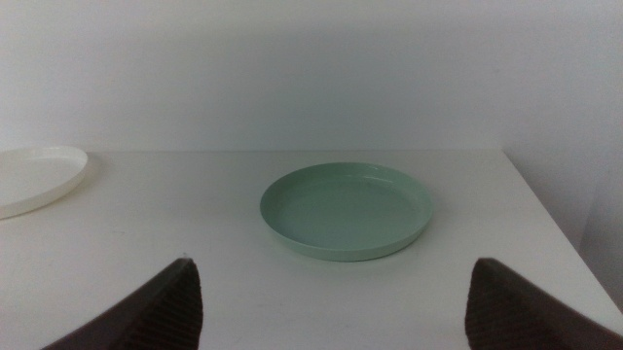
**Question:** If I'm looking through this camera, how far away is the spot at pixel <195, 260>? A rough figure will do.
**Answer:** 42 centimetres

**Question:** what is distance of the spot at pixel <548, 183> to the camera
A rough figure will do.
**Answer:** 65 centimetres

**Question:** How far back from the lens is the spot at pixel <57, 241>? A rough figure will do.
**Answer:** 46 centimetres

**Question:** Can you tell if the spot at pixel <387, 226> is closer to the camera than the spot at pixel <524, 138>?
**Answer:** yes

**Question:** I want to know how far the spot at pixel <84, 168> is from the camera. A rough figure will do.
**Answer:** 58 centimetres

